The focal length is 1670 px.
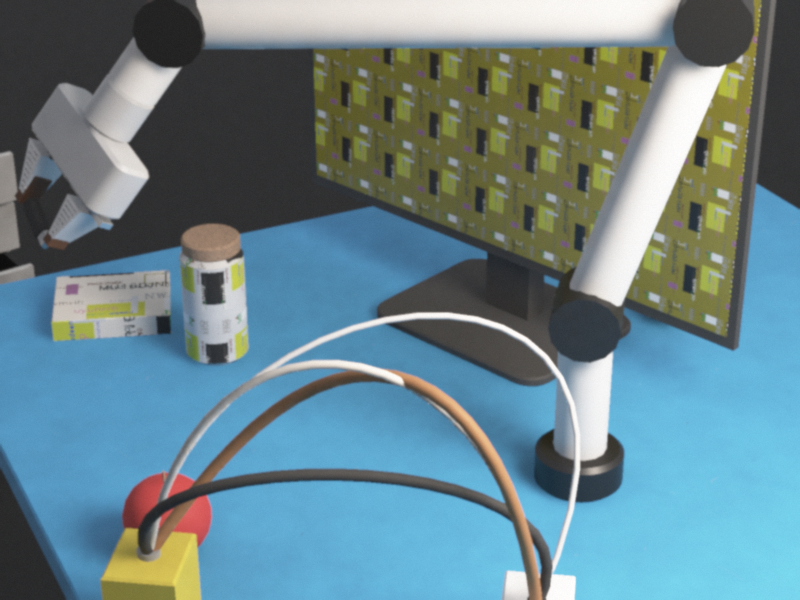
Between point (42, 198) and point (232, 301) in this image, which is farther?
point (42, 198)

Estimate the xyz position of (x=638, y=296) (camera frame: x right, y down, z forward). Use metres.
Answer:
(0.221, -0.003, 1.550)

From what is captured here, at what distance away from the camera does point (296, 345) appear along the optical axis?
165.6 centimetres

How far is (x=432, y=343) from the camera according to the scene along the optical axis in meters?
1.65

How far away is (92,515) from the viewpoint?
140.5cm

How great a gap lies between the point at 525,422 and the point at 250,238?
474 millimetres

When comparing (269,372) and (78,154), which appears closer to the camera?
(269,372)

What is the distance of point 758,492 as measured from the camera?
1432 mm

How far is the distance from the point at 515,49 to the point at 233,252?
32.4cm

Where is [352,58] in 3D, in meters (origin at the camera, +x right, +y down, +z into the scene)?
(-0.048, -0.246, 1.705)

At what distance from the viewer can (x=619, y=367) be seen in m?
1.62

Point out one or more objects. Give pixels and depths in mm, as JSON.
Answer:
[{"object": "box", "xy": [112, 305], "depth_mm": 1683}, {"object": "jar", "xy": [213, 294], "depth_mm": 1578}]

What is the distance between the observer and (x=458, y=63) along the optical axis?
1604 millimetres

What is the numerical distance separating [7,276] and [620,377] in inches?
69.02

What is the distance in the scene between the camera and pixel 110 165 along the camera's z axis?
1353 millimetres

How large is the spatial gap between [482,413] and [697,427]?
19.6cm

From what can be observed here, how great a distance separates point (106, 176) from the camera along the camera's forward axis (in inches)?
53.32

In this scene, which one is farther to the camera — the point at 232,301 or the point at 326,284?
the point at 326,284
